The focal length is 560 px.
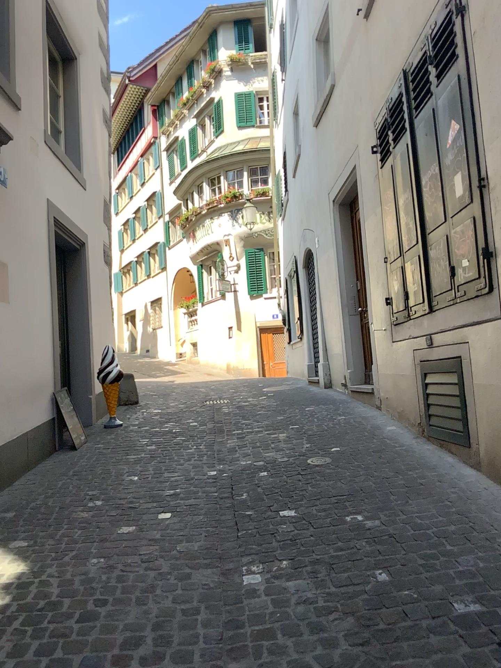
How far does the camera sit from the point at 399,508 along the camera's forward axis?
3.23 m

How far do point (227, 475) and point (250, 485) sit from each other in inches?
13.0

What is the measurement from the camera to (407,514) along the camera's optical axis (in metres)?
3.15

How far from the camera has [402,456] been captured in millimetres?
4227

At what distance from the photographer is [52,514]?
3553 millimetres

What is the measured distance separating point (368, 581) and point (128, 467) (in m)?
2.57

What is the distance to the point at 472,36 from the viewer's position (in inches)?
128

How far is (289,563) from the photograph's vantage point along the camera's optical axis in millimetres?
2701

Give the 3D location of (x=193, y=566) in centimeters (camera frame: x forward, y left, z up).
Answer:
(274, 29, -116)

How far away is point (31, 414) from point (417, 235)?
360cm

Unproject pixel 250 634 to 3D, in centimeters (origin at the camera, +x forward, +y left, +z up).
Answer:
(215, 0, -117)

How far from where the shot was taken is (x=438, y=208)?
13.3 feet

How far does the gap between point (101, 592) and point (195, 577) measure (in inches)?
16.9

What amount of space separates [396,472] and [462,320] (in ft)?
3.73

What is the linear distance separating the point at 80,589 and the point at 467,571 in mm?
1738

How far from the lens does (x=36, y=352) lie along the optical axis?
4953 mm

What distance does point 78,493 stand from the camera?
3930mm

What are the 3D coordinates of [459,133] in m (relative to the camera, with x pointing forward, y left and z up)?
(3.57, -1.33, 1.28)
